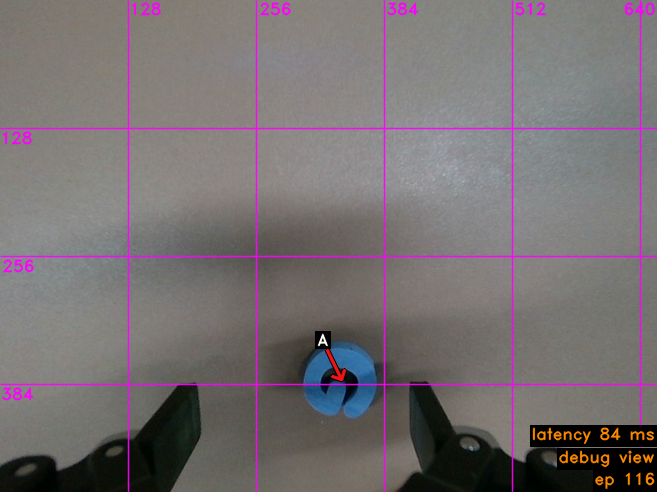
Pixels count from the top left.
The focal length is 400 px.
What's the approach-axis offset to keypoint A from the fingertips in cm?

Approx. 1.0cm.

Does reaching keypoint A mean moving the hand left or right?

Right.

